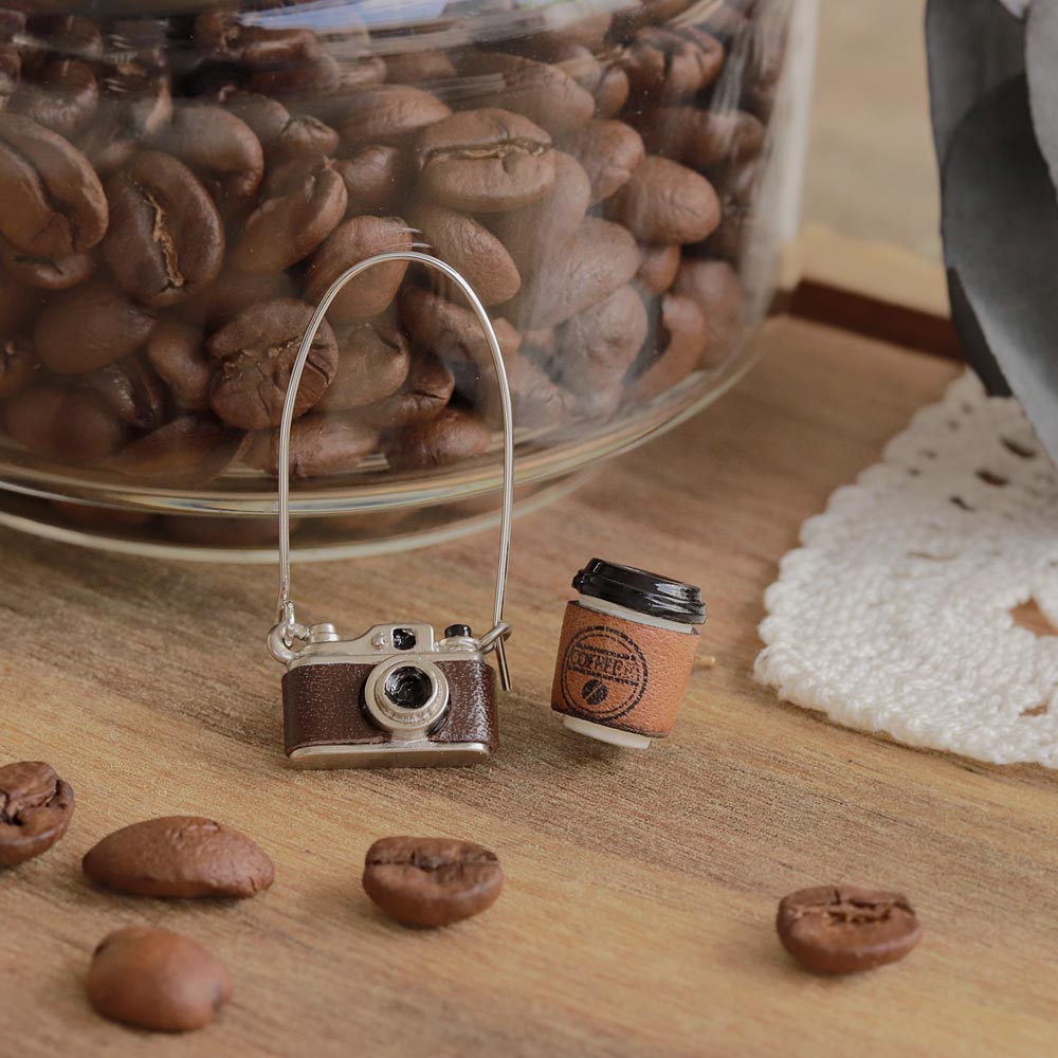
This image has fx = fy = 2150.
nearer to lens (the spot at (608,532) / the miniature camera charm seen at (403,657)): the miniature camera charm seen at (403,657)
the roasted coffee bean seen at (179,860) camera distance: 140 mm
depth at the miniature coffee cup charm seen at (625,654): 153 mm
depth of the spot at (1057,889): 149 mm
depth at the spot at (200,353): 156 mm
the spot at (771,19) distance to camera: 178 mm
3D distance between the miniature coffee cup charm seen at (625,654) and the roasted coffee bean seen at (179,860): 35 mm
